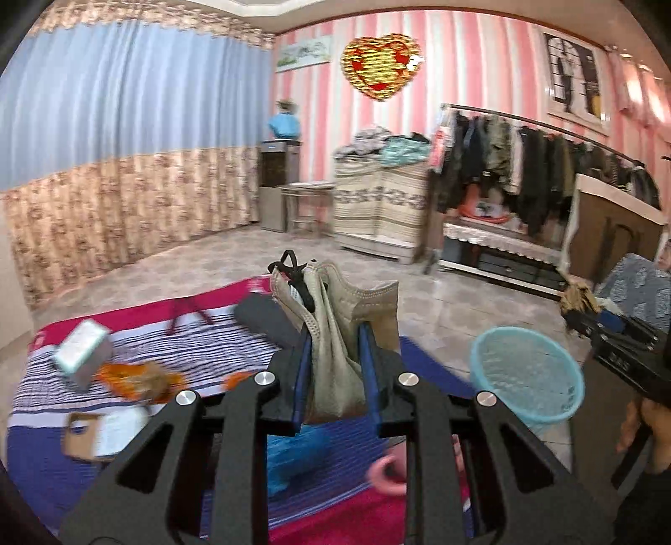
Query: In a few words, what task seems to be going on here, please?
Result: Picking up items from a blanket
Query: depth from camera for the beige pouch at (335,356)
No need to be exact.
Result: 11 cm.
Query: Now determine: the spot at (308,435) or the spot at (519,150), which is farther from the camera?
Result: The spot at (519,150).
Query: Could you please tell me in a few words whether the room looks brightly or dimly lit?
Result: Brightly lit
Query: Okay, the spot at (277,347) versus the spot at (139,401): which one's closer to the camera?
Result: The spot at (139,401).
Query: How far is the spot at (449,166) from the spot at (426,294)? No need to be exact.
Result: 93 cm.
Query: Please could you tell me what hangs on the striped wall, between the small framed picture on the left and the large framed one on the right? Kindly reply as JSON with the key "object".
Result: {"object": "red and gold heart-shaped decoration"}
